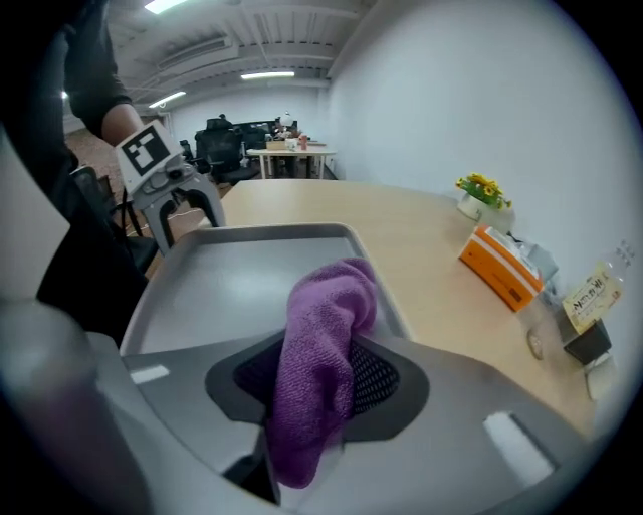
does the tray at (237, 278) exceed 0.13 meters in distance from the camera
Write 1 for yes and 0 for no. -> 1
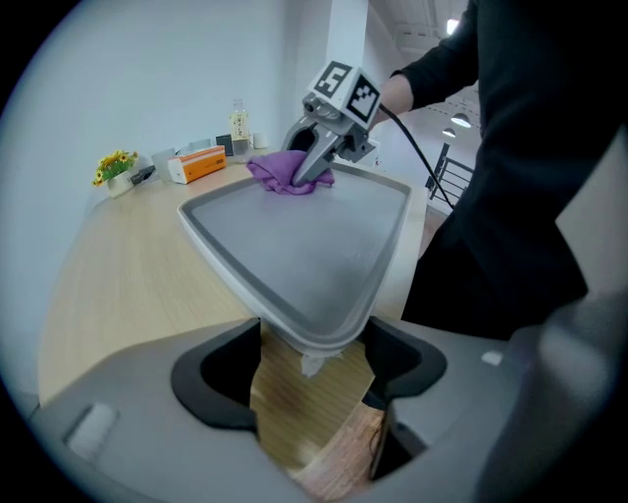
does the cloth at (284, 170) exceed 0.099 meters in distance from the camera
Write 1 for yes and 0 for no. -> 1
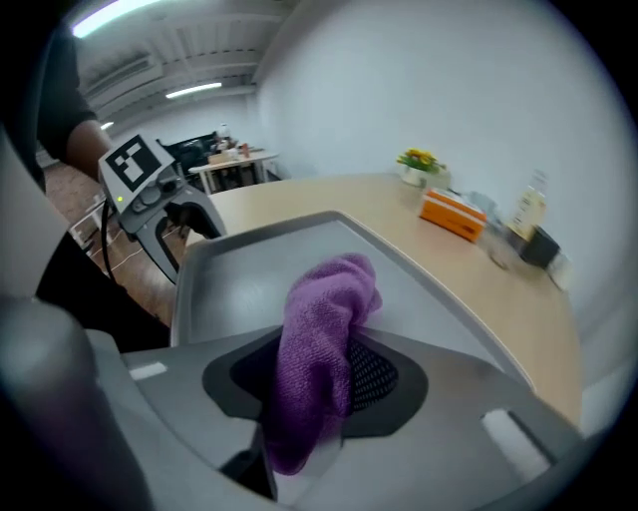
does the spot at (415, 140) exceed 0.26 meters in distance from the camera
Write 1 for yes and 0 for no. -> 1
